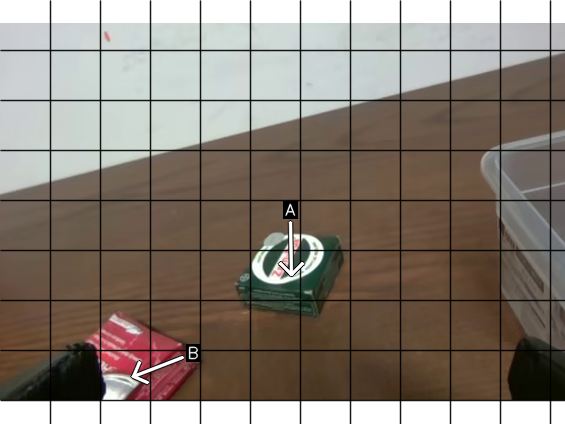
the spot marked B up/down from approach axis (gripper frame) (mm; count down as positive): 134
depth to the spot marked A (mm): 314
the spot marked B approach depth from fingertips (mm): 119
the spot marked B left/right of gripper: left
